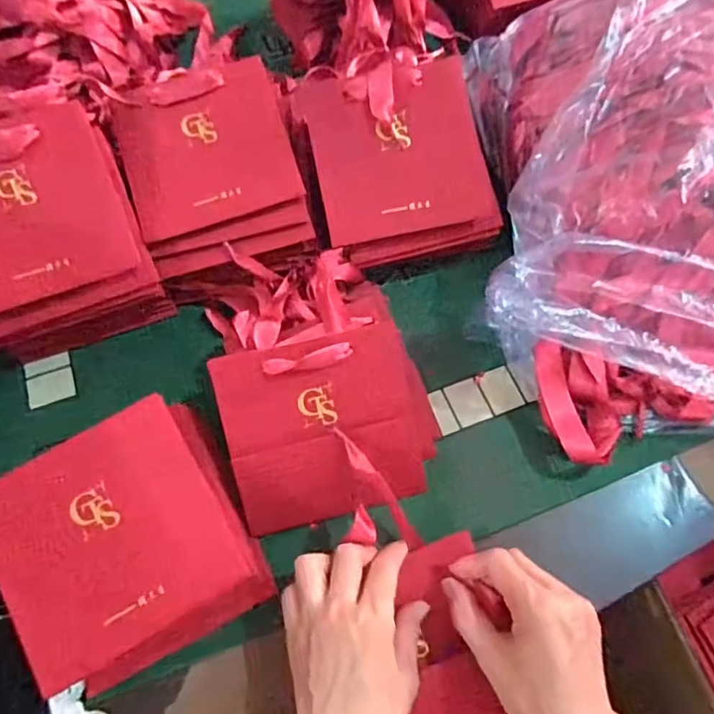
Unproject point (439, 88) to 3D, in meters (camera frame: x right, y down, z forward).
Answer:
(0.070, -0.229, 0.458)

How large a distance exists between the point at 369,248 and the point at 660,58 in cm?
27.6

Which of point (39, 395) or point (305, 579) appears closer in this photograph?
point (305, 579)

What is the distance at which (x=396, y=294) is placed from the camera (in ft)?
1.68

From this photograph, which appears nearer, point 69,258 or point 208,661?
point 208,661

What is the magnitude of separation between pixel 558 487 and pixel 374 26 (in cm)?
47.8

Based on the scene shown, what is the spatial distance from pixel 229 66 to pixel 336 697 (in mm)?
485

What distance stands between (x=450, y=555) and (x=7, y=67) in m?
0.63

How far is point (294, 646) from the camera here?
13.52 inches

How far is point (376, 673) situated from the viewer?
31.6 centimetres

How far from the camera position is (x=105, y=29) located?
57.0 cm

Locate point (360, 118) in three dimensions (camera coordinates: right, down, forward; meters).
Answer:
(0.003, -0.203, 0.459)

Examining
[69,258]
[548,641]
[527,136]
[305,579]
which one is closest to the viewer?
[548,641]

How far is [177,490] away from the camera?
389 millimetres

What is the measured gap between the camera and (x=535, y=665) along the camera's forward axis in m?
0.32

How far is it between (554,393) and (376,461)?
0.15m

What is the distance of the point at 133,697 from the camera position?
381mm

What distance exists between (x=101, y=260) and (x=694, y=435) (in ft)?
1.64

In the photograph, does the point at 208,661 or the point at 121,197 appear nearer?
the point at 208,661

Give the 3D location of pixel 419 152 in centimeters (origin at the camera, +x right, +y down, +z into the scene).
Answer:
(5.4, -17.6, 46.3)

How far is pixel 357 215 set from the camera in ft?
1.53

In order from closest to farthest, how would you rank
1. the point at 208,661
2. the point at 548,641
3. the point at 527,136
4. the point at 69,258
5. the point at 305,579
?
1. the point at 548,641
2. the point at 305,579
3. the point at 208,661
4. the point at 69,258
5. the point at 527,136

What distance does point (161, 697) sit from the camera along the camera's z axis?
0.38 meters
